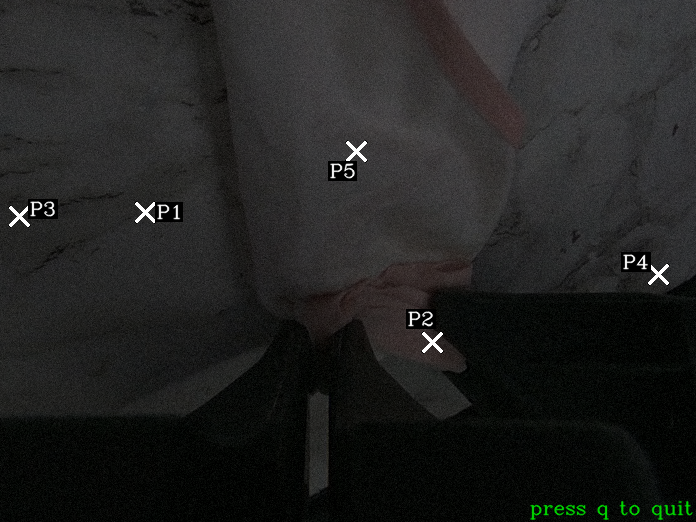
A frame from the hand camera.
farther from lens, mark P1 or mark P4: Mark P4.
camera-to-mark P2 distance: 0.163 m.
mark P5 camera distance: 0.123 m.
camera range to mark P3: 0.097 m.
